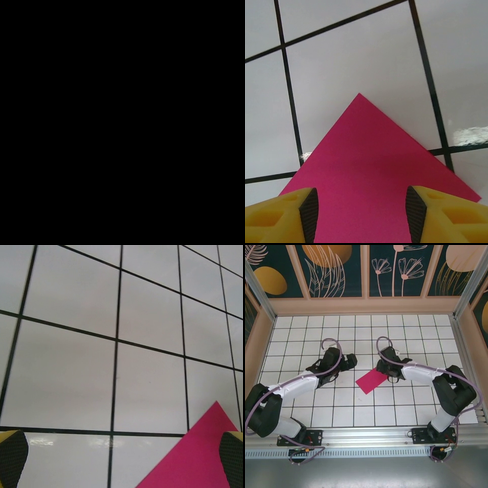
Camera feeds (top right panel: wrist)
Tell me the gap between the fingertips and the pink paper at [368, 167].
4.1 centimetres.

